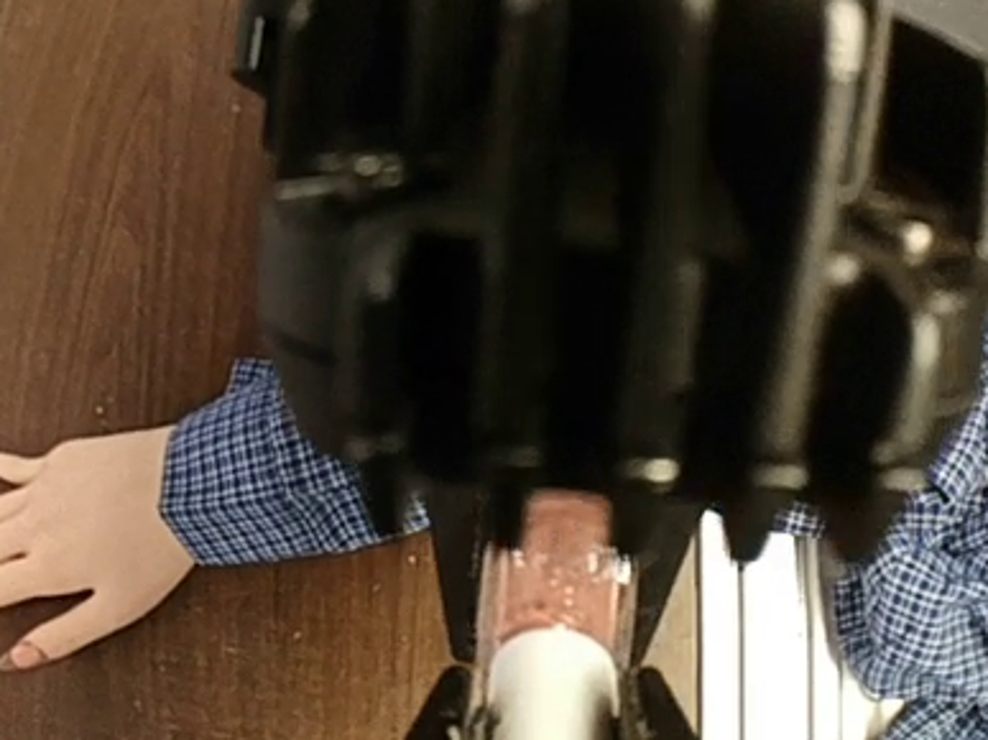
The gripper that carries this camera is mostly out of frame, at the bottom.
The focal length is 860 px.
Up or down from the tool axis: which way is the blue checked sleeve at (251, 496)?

down

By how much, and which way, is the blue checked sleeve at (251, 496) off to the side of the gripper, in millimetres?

112 millimetres to the left

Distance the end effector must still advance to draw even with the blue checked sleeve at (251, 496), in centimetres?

17.4 centimetres

